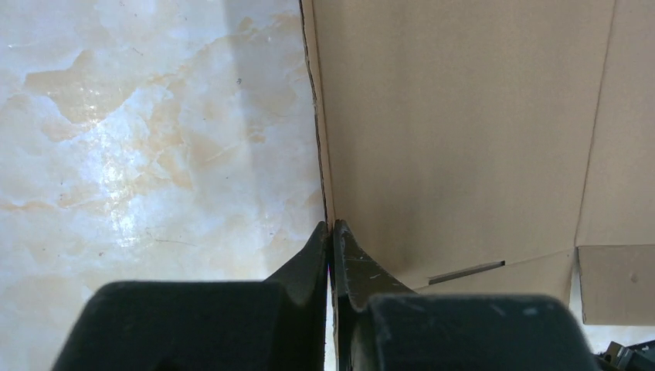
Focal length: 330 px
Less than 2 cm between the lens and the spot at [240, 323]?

nope

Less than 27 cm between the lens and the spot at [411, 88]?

yep

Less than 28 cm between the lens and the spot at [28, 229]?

yep

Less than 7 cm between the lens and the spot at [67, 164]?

nope

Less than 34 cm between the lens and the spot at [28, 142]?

yep

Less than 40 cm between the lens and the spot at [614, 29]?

yep

